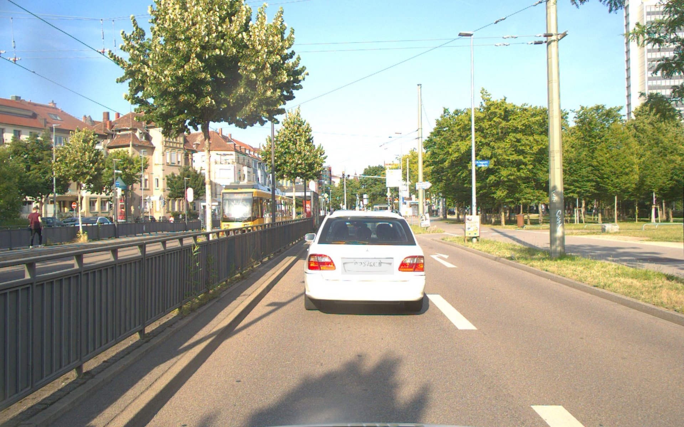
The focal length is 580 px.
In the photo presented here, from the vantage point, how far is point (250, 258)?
1136cm

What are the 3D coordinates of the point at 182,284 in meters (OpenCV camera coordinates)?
(-2.10, 0.91, 7.35)

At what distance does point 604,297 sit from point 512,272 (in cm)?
401

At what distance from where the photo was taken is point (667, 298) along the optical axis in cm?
907

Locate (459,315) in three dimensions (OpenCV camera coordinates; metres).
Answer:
(1.63, 1.46, 8.39)

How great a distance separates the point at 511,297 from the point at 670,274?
3.78 meters

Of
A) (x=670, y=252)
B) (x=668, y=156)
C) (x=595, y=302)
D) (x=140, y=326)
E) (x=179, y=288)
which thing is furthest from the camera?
(x=668, y=156)

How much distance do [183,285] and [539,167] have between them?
133ft

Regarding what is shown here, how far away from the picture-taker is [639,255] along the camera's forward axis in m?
16.1

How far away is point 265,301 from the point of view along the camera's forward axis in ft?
31.5

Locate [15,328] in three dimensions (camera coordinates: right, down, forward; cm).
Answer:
(-206, 70, 358)

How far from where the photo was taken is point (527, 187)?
153 ft

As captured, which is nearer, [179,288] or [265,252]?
[179,288]

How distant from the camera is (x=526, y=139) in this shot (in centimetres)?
4335

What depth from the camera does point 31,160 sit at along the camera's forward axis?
64234 millimetres

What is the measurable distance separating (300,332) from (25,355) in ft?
12.4

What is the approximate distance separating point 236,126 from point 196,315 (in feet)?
18.0

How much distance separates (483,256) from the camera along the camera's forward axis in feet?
62.0

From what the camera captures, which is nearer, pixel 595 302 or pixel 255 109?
pixel 595 302

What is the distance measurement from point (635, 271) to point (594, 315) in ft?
14.2

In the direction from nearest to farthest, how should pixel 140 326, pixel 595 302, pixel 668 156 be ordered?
pixel 140 326
pixel 595 302
pixel 668 156

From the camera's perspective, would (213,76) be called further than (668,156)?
No

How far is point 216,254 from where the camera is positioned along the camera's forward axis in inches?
354
